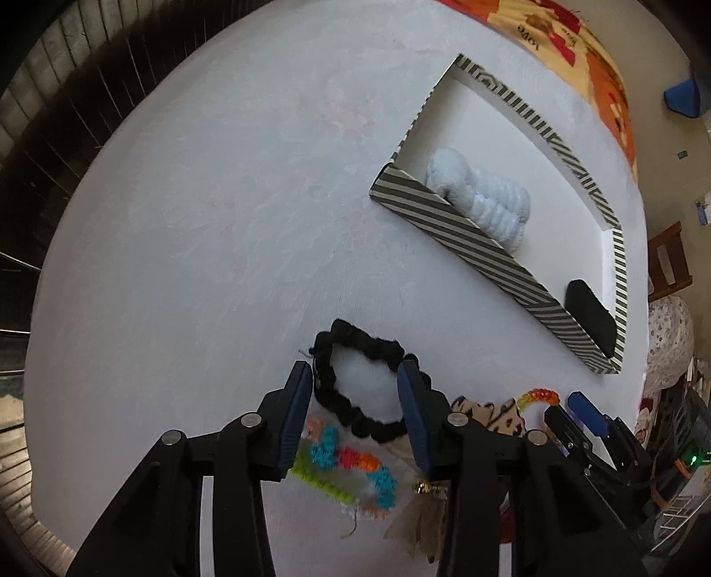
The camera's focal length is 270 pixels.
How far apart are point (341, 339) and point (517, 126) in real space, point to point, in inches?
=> Around 12.5 in.
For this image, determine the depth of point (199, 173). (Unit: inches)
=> Around 5.2 in.
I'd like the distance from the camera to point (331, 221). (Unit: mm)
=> Around 154 mm.
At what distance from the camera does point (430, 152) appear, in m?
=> Around 0.184 m.
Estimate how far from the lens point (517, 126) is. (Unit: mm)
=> Around 237 mm.
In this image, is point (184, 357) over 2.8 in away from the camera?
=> Yep.
